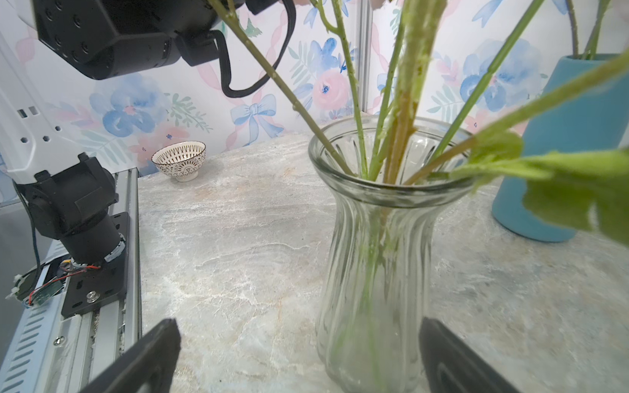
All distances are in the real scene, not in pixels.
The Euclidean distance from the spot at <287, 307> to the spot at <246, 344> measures 5.8 centimetres.
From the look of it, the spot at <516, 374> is 25.5 centimetres from the camera.
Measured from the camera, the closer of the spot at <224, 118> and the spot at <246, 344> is the spot at <246, 344>.
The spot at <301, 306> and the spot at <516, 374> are 21.4 centimetres apart.
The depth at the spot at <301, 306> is 31.5 centimetres.
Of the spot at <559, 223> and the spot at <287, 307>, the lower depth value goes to the spot at <559, 223>.
